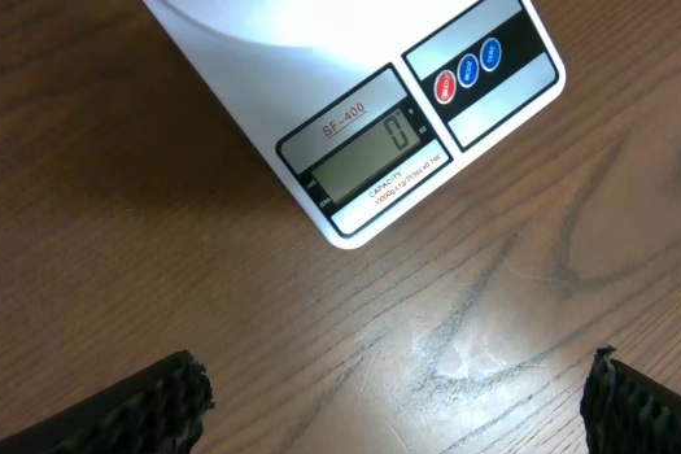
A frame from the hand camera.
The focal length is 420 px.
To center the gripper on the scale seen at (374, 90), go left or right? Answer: Left, no doubt.
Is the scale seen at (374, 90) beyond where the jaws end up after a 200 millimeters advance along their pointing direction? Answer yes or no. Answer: no
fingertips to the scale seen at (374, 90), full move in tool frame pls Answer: Move the gripper 11 millimeters to the left, 46 millimeters up and 134 millimeters forward.
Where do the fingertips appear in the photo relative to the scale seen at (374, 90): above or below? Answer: The fingertips appear below the scale seen at (374, 90) in the photo.
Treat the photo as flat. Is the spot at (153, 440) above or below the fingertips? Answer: In the photo, the spot at (153, 440) is below the fingertips.
